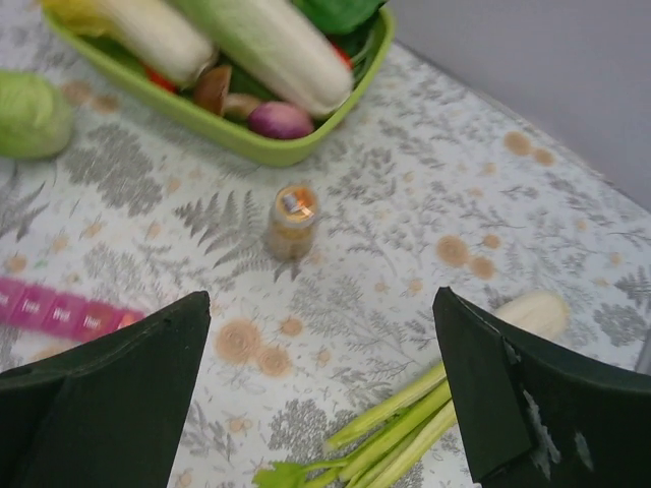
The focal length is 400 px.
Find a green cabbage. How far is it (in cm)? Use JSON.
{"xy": [37, 116], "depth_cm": 38.3}
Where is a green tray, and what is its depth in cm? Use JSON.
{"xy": [177, 107], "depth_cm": 40.7}
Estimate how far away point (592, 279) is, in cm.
48.8
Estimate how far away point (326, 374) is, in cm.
40.2
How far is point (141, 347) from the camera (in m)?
0.094
